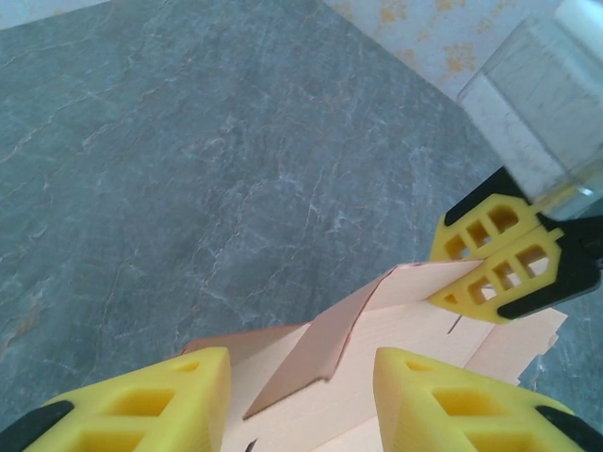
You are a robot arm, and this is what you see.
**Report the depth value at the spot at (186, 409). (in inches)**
From the lens, the spot at (186, 409) is about 2.5 inches away.

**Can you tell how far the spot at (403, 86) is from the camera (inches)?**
The z-distance from the camera to the spot at (403, 86) is 22.2 inches.

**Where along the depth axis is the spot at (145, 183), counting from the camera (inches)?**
From the viewpoint of this photo, the spot at (145, 183) is 12.9 inches away.

